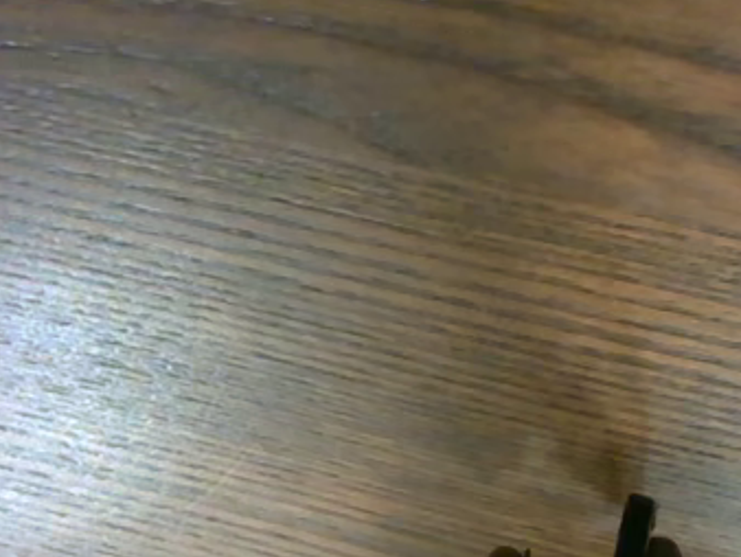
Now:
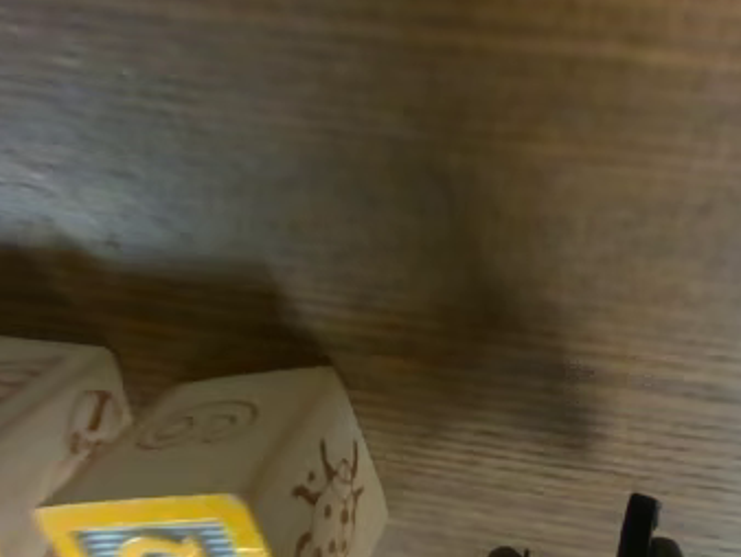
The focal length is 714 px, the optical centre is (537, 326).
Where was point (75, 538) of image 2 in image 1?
out of view
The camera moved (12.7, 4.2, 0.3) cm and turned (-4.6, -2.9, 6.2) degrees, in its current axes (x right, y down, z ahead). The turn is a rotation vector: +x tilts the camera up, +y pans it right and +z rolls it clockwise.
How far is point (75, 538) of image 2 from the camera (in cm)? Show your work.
Same point in image 1: out of view, so can't triangulate
Depth ≈ 9.1 cm
